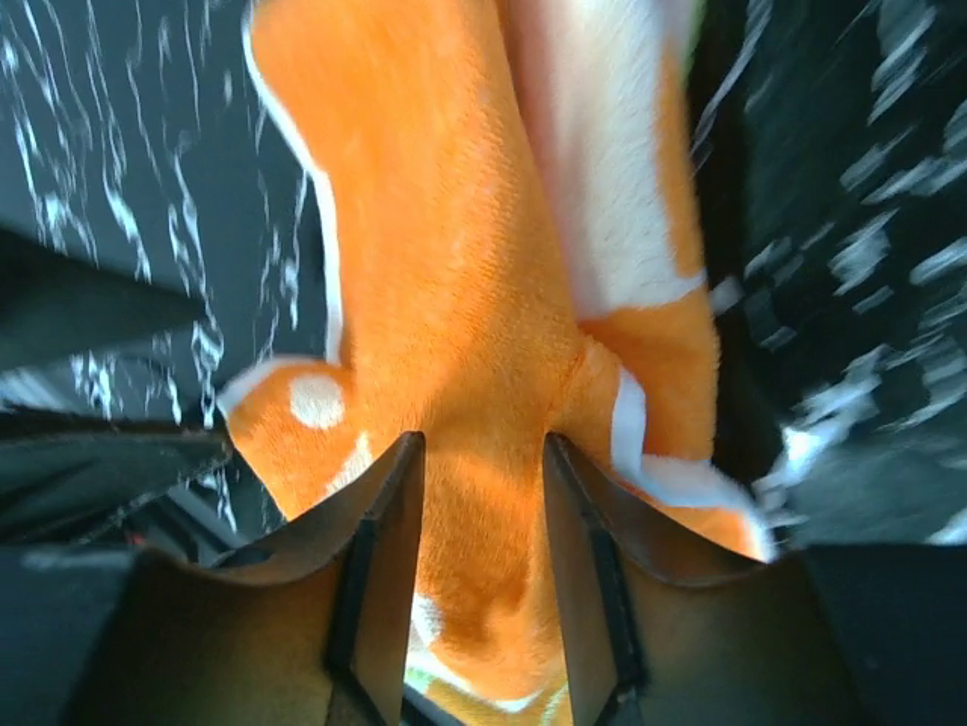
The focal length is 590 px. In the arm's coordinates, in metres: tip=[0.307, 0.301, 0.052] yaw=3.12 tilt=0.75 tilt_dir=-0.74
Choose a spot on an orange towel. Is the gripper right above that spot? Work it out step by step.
Orange towel: at (488, 144)
Spot straight below the gripper: (489, 441)
Offset right in the picture ≈ -0.006 m
Offset up in the picture ≈ 0.071 m
Picture right, in the arm's axes = (cos(yaw), sin(yaw)) = (cos(3.12), sin(3.12)) = (-1.000, 0.022)
Picture up, in the arm's axes = (-sin(yaw), cos(yaw)) = (-0.022, -1.000)
Move = offset right * picture right + offset up * picture up = -0.006 * (-1.000, 0.022) + 0.071 * (-0.022, -1.000) = (0.004, -0.071) m
New position = tip + move = (0.307, 0.301) + (0.004, -0.071) = (0.311, 0.230) m
Distance to move = sqrt(0.004^2 + (-0.071)^2) = 0.071 m
Lined up (within 0.02 m)? 0.071 >= 0.02, so no
